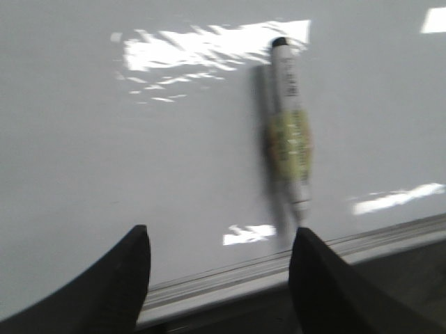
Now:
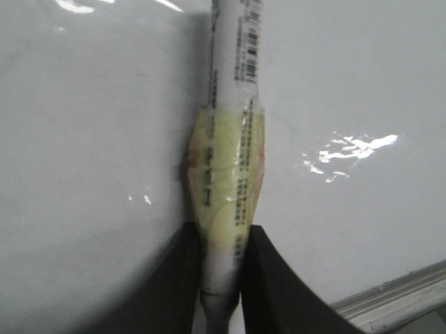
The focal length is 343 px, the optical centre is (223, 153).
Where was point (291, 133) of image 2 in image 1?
[329, 128]
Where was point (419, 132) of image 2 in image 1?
[410, 129]
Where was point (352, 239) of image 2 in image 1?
[372, 193]
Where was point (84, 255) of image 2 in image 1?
[224, 188]
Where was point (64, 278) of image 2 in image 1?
[215, 199]
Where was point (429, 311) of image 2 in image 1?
[431, 244]
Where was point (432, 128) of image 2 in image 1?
[419, 127]
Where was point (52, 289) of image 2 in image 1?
[210, 204]
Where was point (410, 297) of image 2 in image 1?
[417, 234]
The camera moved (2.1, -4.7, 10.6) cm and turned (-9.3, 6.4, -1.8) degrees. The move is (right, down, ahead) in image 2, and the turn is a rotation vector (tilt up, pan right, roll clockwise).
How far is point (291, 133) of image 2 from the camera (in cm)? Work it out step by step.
In image 1: (329, 128)
Lens distortion: small
Corrected for the turn = (329, 128) rotated by (9.3, -6.4, 1.8) degrees = (292, 75)
Shift in y = 75 − 133 = -58 px
Pixels from centre = 75 − 153 = -78 px
Depth = (focal length × move down − pixels from centre × move ahead) ÷ shift = (343 × (-4.7) − (-78) × 10.6) ÷ (-58) = (-1612.1 − (-826.8)) ÷ (-58) = -785.3 ÷ (-58) = 13.5 cm
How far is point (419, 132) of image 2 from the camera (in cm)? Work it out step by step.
In image 1: (410, 129)
Lens distortion: small
Corrected for the turn = (410, 129) rotated by (9.3, -6.4, 1.8) degrees = (368, 80)
Shift in y = 80 − 132 = -52 px
Pixels from centre = 80 − 153 = -73 px
Depth = (focal length × move down − pixels from centre × move ahead) ÷ shift = (343 × (-4.7) − (-73) × 10.6) ÷ (-52) = (-1612.1 − (-773.8)) ÷ (-52) = -838.3 ÷ (-52) = 16.1 cm
